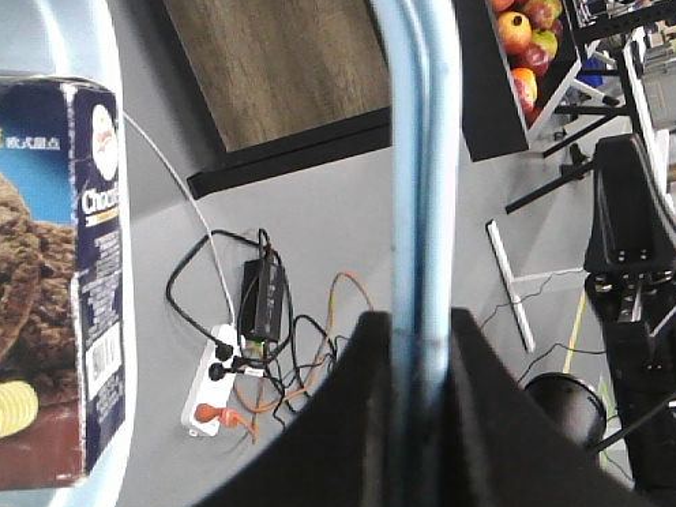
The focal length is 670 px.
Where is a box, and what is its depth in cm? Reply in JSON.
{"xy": [59, 202], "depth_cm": 19.6}
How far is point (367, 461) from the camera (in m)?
0.073
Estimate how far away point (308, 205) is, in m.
1.803
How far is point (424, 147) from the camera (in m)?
0.097
